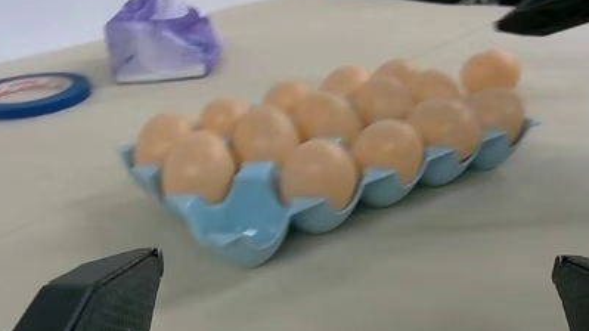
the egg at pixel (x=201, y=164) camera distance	30.6 centimeters
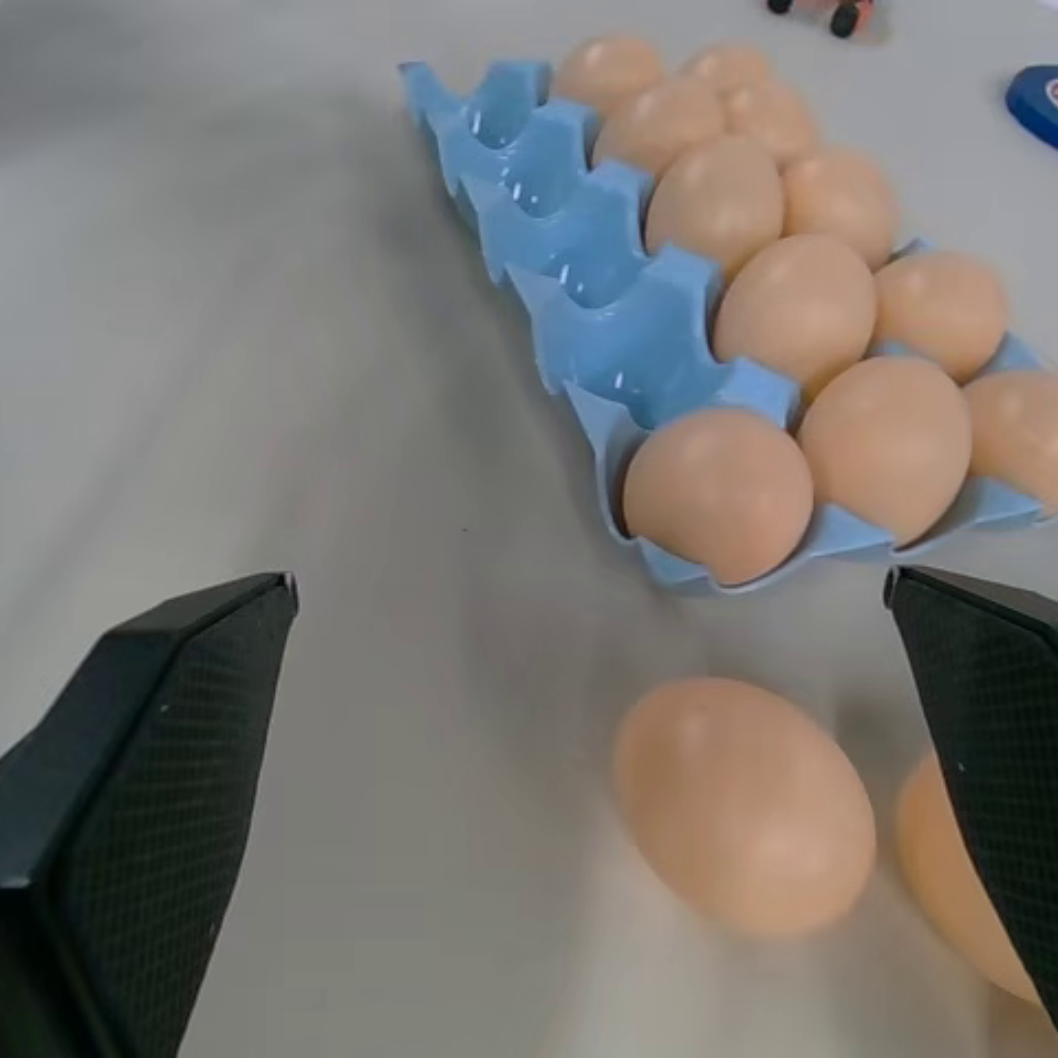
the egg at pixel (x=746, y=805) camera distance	14.0 centimeters
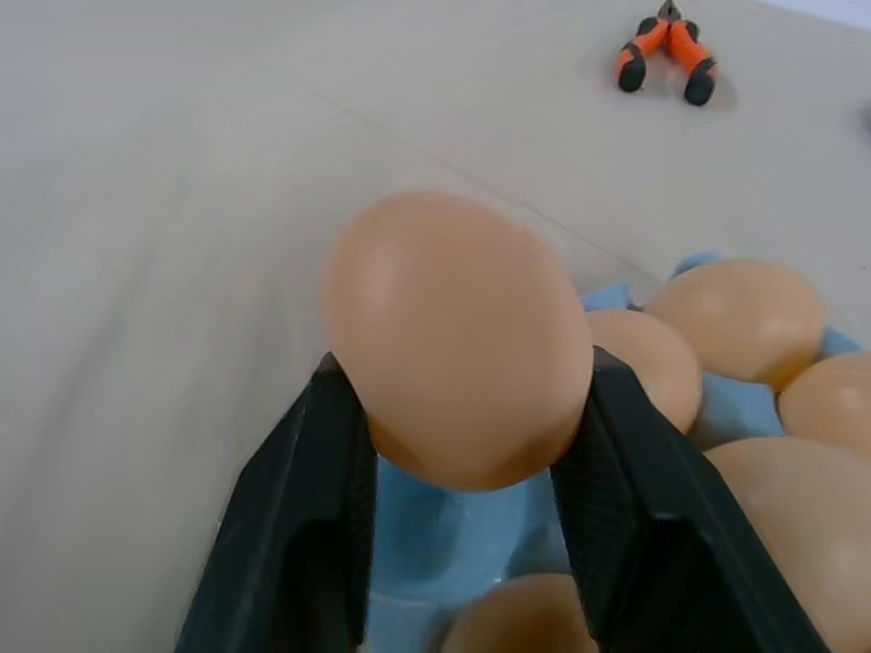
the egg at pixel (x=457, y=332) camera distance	6.8 centimeters
